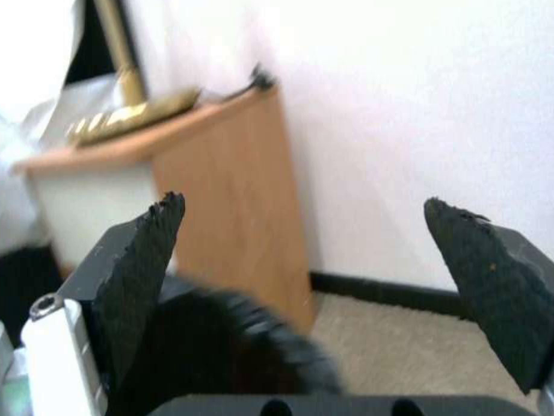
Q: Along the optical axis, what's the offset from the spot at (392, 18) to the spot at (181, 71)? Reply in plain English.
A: The spot at (181, 71) sits 30.8 cm further back.
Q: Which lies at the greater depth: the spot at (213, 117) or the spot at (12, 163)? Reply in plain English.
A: That would be the spot at (12, 163).
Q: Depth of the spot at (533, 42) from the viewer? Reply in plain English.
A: Around 42.9 cm.
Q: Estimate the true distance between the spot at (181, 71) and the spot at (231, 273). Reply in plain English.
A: Approximately 56.0 cm.
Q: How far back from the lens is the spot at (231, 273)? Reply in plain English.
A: The camera is 44.3 cm from the spot at (231, 273).
